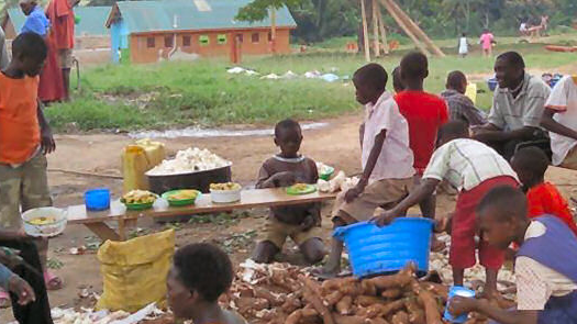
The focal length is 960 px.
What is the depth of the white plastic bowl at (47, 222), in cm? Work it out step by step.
Edge pixels: (21, 221), (67, 221)
Real size ≈ 28.4 cm
Size in pixels = 67 − 21 = 46 px
Depth = focal length × real size / size in pixels = 960 × 28.4 / 46 = 592.7 cm
